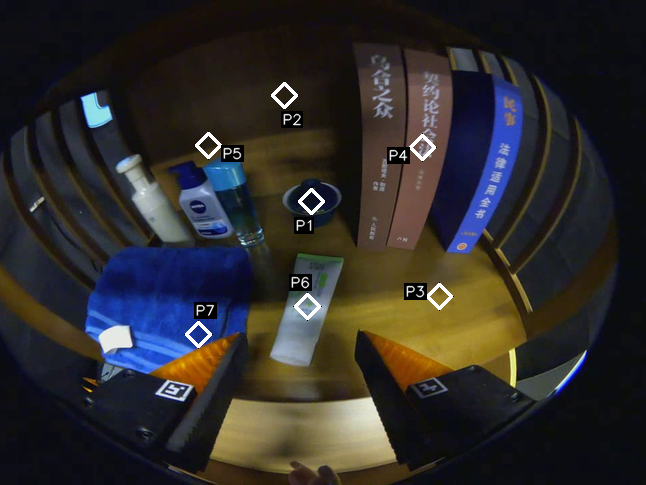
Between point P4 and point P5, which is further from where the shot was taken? Point P5.
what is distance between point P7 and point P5 30.8 centimeters.
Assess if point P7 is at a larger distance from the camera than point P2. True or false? False.
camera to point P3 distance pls 21.9 centimeters.
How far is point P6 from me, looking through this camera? 22.1 centimeters.
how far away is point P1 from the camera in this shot 27.0 centimeters.
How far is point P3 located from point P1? 20.1 centimeters.
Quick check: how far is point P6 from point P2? 31.4 centimeters.
